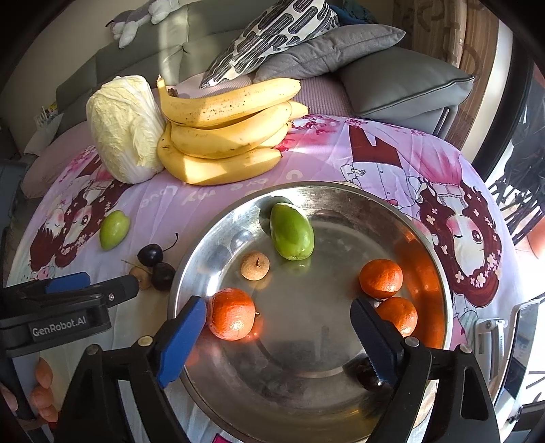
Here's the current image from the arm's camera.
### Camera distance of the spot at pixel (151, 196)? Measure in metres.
0.247 metres.

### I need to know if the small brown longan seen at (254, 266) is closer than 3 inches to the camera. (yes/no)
no

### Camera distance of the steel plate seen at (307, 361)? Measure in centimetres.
Around 14.8 centimetres.

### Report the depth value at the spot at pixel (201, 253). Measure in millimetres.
173 millimetres or so.

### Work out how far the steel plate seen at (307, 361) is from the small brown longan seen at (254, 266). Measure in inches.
roughly 3.6 inches

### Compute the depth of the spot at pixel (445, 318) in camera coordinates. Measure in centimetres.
12.2 centimetres or so.

